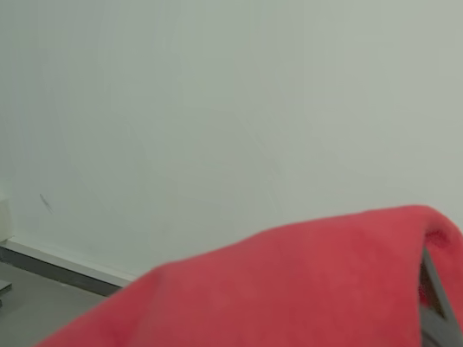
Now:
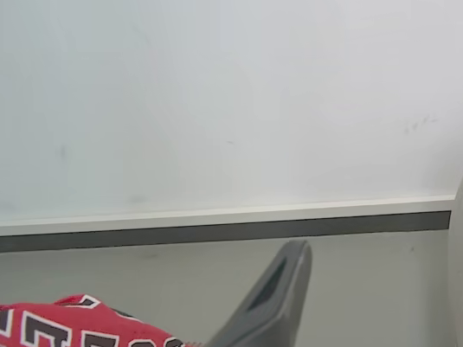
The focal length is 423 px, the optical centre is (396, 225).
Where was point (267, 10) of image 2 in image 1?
[386, 186]
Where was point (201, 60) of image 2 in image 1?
[315, 202]
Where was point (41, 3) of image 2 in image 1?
[208, 120]
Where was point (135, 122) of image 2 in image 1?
[238, 228]
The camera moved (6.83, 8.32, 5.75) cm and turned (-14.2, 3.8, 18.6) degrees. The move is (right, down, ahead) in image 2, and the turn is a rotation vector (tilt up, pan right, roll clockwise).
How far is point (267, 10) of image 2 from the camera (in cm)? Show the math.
In image 1: (386, 186)
Lens distortion: small
Corrected for the turn = (386, 186) rotated by (14.2, -3.8, -18.6) degrees = (327, 87)
Parallax in y = 87 - 10 = 77 px
Pixels from centre = 87 - 225 = -138 px
Depth = (focal length · move down - pixels from centre · move ahead) / parallax = (423 · 8.32 - (-138) · 5.75) / 77 = (3519.36 - (-793.5)) / 77 = 4312.86 / 77 = 56.0 cm
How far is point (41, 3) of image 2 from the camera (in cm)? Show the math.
In image 1: (208, 120)
Lens distortion: too large to triangulate
Depth by eye ≈ 53.6 cm
